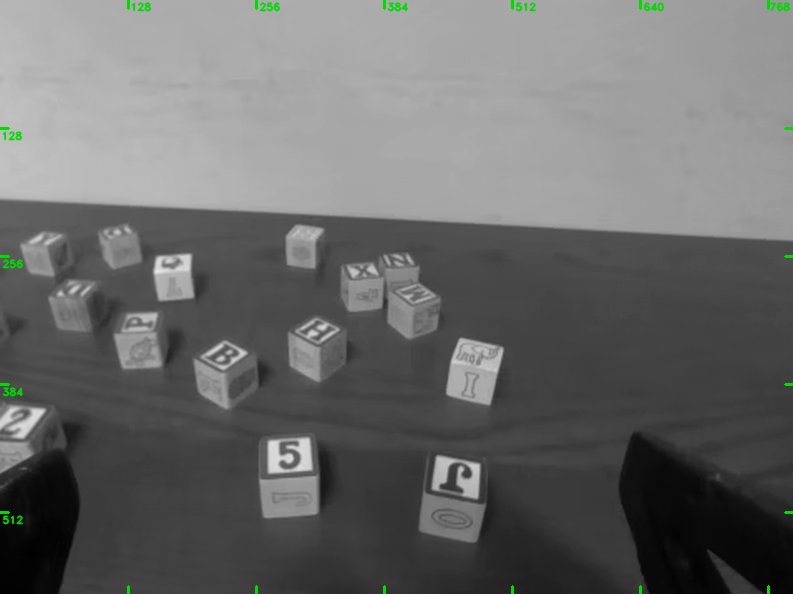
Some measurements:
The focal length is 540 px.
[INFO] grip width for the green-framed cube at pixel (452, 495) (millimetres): 29
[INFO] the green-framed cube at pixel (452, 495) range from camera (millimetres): 257
